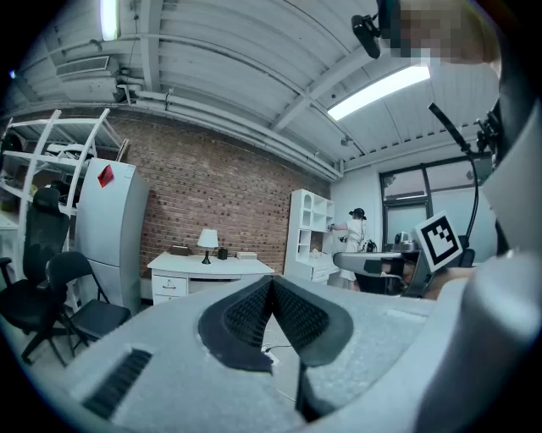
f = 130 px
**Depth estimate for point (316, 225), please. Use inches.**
88.6 in.

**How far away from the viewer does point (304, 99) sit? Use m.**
1.220 m.

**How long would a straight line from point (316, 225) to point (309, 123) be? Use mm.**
1774 mm.

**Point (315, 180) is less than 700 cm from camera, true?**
Yes.

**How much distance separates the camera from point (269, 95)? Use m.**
1.385 m.

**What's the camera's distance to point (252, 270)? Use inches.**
50.0 in.

